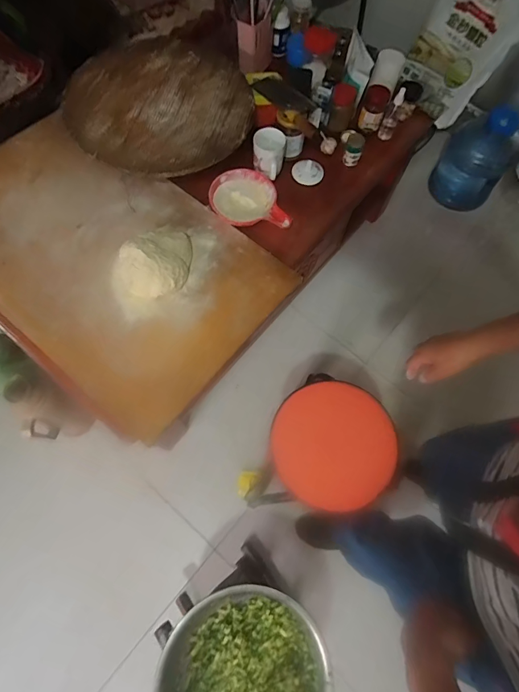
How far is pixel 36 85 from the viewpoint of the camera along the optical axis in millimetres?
1226

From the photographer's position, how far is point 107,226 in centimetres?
90.0

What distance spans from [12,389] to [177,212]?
60.7 centimetres

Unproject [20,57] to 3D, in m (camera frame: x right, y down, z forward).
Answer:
(-0.850, -1.028, 1.328)

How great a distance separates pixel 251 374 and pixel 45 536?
890 millimetres

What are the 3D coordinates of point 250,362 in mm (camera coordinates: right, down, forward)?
(-32, 60, 1342)

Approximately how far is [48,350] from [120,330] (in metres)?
0.15

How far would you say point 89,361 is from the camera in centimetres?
77.5

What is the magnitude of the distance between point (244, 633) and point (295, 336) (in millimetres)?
891

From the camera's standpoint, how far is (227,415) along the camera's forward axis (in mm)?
1316

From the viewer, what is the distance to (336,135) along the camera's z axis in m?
1.05

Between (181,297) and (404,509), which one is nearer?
(181,297)

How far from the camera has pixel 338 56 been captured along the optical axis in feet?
3.55

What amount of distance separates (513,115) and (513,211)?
16.84 inches

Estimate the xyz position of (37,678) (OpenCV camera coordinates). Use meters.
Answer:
(-0.635, 0.953, 1.068)

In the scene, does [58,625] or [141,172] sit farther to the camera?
[58,625]

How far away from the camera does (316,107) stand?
3.133 ft

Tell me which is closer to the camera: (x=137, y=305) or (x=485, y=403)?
(x=137, y=305)

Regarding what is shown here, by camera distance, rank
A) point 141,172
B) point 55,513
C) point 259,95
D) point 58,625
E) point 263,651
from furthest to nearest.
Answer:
point 55,513 → point 58,625 → point 259,95 → point 141,172 → point 263,651

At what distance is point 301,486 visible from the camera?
0.80m

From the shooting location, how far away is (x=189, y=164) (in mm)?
883

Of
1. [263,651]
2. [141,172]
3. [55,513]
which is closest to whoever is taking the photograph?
[263,651]

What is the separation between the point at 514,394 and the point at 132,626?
1400 mm
